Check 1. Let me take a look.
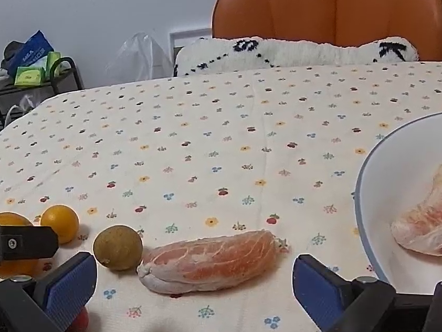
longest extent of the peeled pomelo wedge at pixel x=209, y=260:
7 cm
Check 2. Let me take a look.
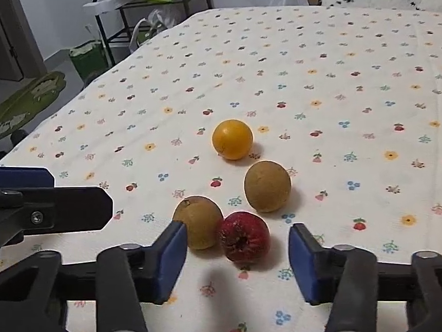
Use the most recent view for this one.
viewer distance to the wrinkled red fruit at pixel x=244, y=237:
17 cm
